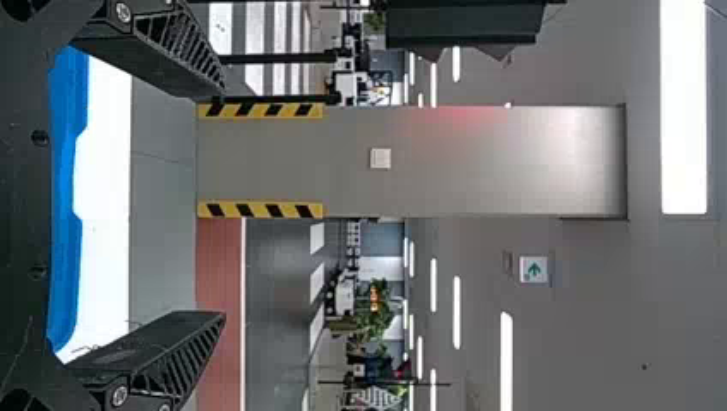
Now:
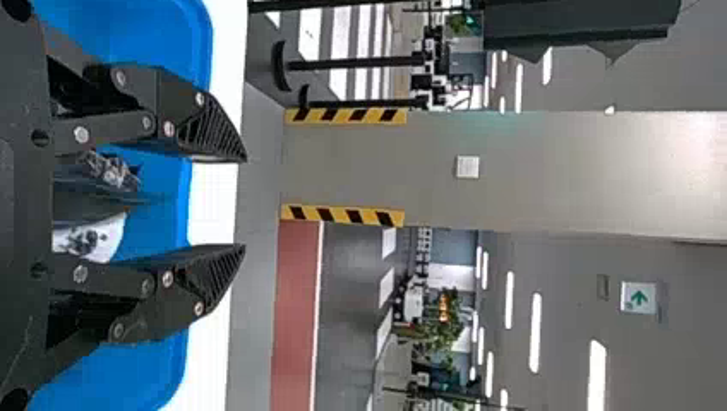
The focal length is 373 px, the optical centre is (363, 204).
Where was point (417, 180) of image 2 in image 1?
[334, 173]
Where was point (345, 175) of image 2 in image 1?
[263, 170]
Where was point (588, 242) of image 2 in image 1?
[496, 225]
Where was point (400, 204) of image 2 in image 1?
[318, 196]
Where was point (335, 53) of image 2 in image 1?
[249, 48]
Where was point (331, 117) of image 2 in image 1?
[246, 112]
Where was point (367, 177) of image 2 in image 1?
[285, 171]
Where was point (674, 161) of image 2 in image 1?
[552, 149]
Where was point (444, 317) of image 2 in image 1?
[375, 307]
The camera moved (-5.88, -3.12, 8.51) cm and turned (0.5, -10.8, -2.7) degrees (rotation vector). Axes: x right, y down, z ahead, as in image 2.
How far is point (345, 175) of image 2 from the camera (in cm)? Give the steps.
In image 1: (263, 170)
Lens distortion: small
Corrected for the turn = (263, 170) rotated by (-0.5, 10.8, 2.7) degrees = (337, 171)
Disparity in x = 337 − 345 = -8 px, too small to triangulate
Estimated depth ≈ 232.1 cm
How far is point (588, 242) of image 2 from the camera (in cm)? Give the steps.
In image 1: (496, 225)
Lens distortion: small
Corrected for the turn = (496, 225) rotated by (-0.5, 10.8, 2.7) degrees = (581, 239)
Disparity in x = 581 − 588 = -7 px, too small to triangulate
Estimated depth ≈ 419.1 cm
